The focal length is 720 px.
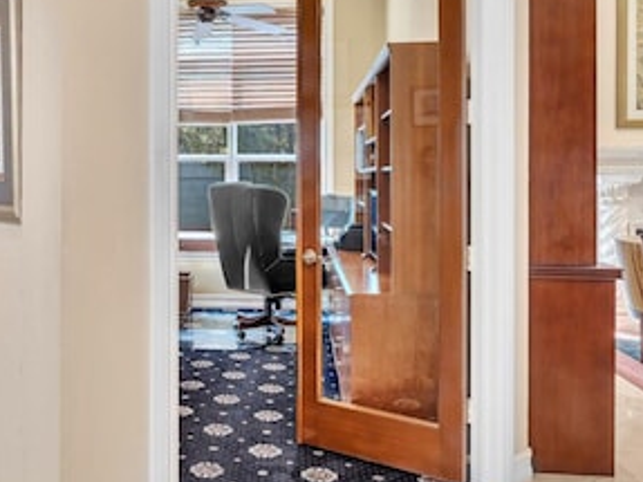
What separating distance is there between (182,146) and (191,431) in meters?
3.73

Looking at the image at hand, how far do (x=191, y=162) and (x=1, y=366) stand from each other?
4.79 meters

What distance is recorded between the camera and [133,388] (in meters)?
1.79

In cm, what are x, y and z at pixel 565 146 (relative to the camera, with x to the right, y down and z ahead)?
(100, -41, 323)

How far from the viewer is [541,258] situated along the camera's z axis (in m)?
3.25

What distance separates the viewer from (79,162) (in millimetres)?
1624

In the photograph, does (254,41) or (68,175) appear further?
(254,41)

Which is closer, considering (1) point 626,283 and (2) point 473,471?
(2) point 473,471

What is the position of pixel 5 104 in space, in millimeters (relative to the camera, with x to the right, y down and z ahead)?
(-916, -396, 1947)

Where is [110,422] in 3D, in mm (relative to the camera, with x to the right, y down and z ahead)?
(-522, 445, 1750)

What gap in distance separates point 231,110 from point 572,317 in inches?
155

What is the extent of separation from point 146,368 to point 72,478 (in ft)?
1.01

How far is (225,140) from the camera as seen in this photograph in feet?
22.0

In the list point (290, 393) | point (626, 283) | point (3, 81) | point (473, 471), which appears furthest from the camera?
point (626, 283)

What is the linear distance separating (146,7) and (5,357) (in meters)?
1.11

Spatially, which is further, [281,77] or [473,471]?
[281,77]

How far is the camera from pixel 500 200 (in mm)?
2994

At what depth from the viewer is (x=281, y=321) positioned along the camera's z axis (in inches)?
222

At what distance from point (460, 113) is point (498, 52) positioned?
272mm

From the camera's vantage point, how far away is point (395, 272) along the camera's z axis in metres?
3.39

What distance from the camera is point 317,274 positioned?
3.39 metres

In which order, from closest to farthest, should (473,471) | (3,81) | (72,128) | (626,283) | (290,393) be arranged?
(72,128) < (3,81) < (473,471) < (290,393) < (626,283)

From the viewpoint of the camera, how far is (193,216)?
6868 mm
